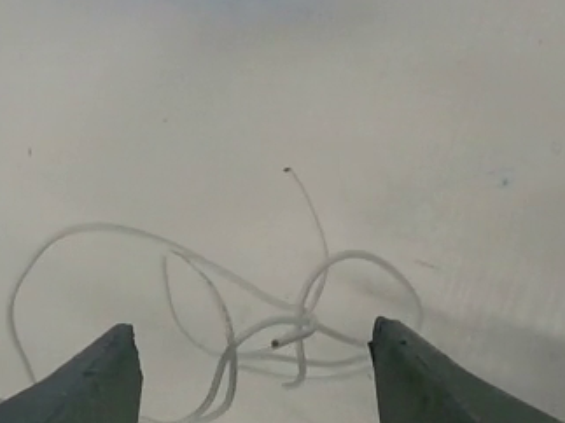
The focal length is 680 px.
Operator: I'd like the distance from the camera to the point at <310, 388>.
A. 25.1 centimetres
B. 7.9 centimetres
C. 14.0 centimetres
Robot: A
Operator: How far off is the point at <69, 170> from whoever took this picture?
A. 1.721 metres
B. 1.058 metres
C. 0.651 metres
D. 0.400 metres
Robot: D
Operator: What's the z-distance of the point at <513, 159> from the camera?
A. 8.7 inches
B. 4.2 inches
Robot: A
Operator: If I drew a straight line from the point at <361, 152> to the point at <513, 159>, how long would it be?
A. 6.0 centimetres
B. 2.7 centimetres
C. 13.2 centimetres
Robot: A
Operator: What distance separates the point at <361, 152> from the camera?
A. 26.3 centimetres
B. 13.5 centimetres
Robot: A
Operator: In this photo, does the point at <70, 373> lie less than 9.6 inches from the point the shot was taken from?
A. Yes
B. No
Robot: A
